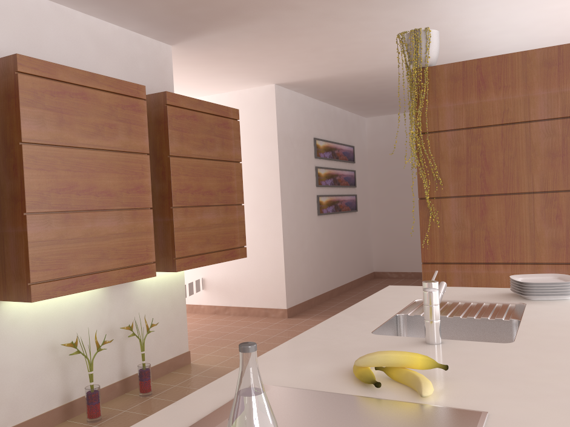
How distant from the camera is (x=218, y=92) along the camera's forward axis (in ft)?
19.5

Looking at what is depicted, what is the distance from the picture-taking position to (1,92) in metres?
2.61

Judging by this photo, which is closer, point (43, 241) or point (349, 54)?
point (43, 241)

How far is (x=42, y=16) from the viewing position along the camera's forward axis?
3.13 meters

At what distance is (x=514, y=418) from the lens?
97 cm

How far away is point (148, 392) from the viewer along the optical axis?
3500 mm

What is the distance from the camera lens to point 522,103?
305cm

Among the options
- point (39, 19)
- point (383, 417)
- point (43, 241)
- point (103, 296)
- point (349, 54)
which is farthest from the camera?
point (349, 54)

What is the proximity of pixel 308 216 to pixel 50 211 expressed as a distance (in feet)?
12.8

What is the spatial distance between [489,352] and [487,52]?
13.8ft

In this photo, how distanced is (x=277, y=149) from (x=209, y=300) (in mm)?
1925

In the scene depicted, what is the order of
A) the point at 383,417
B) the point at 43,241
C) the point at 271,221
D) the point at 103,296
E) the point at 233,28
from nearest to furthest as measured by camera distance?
the point at 383,417 < the point at 43,241 < the point at 103,296 < the point at 233,28 < the point at 271,221

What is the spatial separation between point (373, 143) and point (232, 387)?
7417 mm

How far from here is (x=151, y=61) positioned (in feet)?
13.0

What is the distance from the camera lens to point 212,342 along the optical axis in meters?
4.86

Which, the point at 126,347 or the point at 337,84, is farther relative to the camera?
the point at 337,84

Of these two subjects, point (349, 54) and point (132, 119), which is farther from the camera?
point (349, 54)

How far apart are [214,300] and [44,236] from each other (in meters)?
3.63

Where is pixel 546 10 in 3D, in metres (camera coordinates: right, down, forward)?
(1.87, -1.45, 3.87)

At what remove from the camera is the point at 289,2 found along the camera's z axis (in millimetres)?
3436

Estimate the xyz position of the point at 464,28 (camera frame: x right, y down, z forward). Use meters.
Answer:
(1.39, -1.43, 4.18)

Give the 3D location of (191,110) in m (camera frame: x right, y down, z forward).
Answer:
(-0.66, -0.72, 3.77)

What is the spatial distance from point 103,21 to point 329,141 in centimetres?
386
